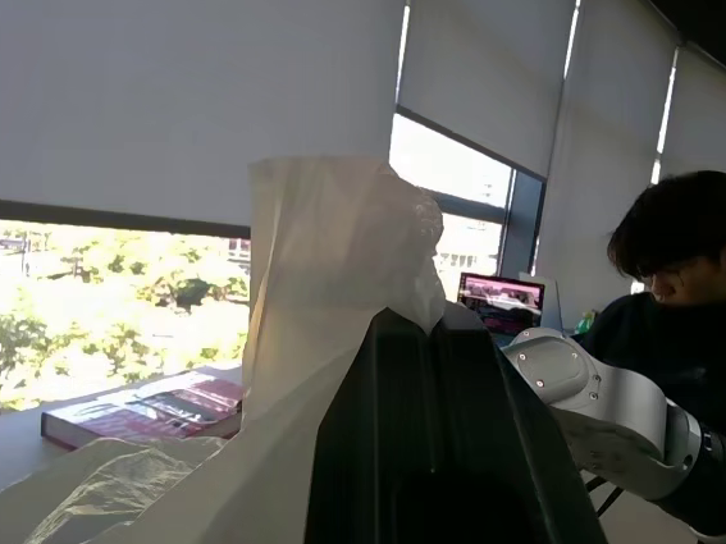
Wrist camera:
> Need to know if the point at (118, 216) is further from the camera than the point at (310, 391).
yep
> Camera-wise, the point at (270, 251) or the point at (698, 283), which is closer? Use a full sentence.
Of the two, the point at (270, 251) and the point at (698, 283), the one nearest the camera is the point at (270, 251).
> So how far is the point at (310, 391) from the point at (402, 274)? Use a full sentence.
The real-world distance between the point at (310, 391) and the point at (402, 274) is approximately 1.4 inches.
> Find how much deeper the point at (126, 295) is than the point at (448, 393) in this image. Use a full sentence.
The depth offset of the point at (126, 295) relative to the point at (448, 393) is 37.3 inches.
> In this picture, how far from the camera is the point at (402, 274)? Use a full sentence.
The point at (402, 274) has a depth from the camera of 4.0 inches.
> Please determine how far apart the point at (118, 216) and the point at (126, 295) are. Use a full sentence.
The point at (126, 295) lies at a distance from the point at (118, 216) of about 6.3 inches.
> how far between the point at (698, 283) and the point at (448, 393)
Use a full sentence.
The actual distance between the point at (698, 283) and the point at (448, 393) is close to 38.6 inches.
